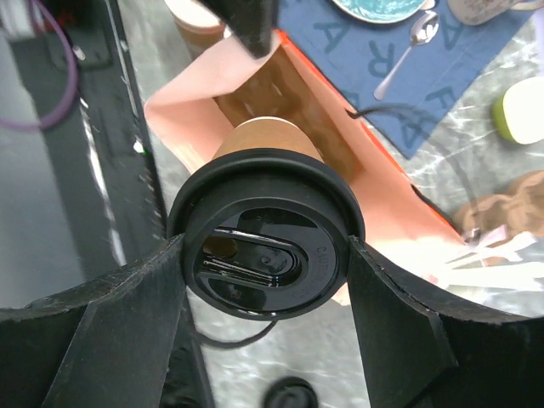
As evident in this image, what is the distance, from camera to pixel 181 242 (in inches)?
5.35

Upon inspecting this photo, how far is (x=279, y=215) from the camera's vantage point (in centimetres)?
12.9

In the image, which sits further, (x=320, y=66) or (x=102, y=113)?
(x=320, y=66)

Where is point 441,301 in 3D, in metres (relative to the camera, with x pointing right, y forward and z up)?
(0.038, 0.078, -0.023)

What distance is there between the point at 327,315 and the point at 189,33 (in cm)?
45.9

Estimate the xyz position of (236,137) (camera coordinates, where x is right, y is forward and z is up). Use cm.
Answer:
(-2.3, 18.0, 3.5)

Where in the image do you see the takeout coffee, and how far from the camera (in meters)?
[265, 137], 0.166 meters

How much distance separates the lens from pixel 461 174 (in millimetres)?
585

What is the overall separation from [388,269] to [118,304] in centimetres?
7.7

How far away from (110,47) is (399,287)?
502mm

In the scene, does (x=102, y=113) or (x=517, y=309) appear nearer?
(x=102, y=113)

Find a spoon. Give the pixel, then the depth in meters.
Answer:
[423, 29], 0.539 meters

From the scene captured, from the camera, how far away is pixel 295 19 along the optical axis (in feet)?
1.647

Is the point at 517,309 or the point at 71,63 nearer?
the point at 71,63

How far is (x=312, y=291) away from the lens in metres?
0.147

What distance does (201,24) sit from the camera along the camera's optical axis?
1.292ft

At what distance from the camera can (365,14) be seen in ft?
1.666

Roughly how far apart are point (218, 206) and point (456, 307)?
83 millimetres

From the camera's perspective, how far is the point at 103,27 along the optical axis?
1.460 ft
